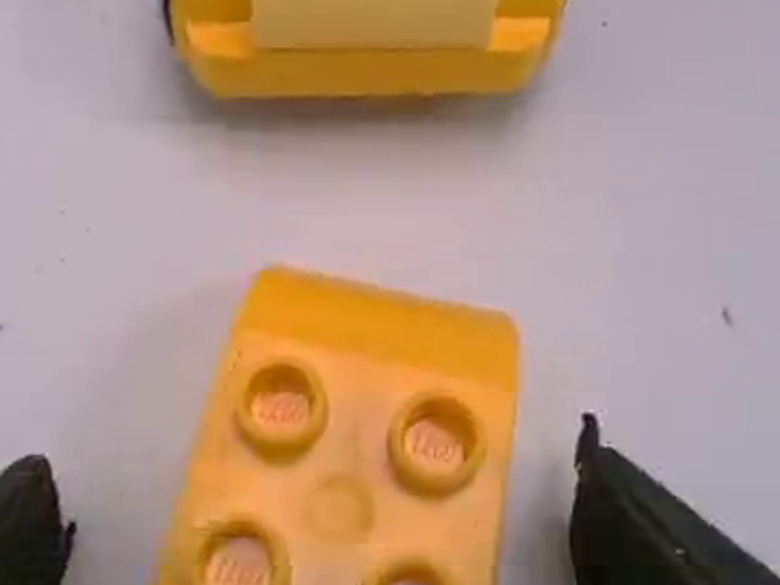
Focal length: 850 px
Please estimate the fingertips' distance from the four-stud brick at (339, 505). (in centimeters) 1.4 cm from the fingertips.
